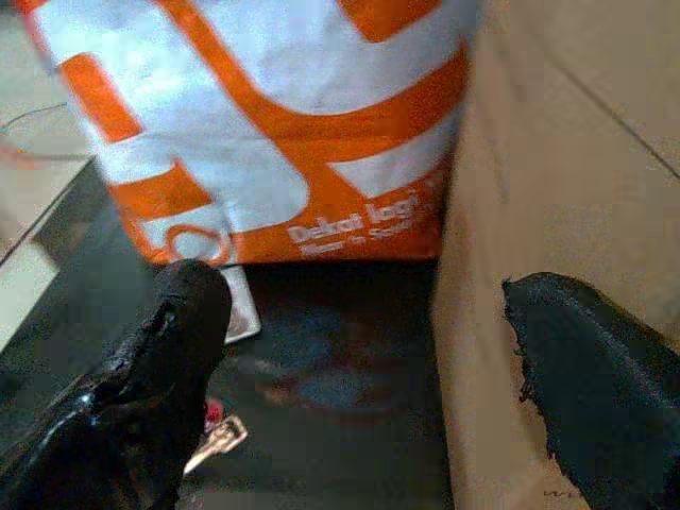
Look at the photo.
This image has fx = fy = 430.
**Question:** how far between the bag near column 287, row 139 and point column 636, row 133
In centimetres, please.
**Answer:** 19.1 centimetres

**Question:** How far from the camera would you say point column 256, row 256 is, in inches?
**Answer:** 12.8 inches

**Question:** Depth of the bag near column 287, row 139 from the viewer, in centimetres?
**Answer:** 24.8 centimetres

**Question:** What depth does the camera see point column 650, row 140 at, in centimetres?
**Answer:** 8.1 centimetres

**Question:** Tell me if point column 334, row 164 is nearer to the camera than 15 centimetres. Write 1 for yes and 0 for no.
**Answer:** 0

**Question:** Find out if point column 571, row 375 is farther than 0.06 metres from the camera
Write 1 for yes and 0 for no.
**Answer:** 1

